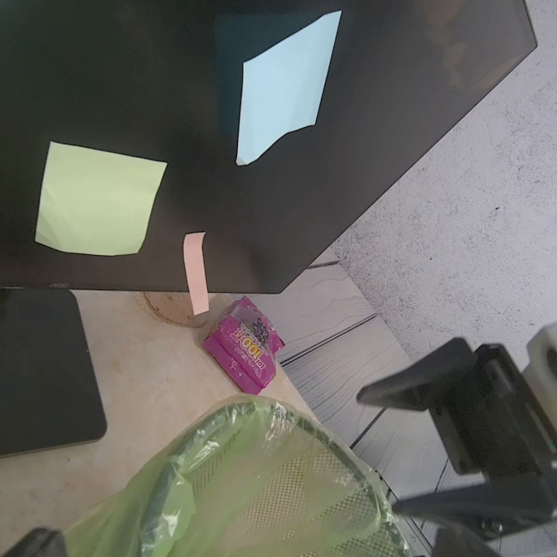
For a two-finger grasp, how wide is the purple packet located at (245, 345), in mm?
142
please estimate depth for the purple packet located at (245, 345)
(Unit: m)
0.661
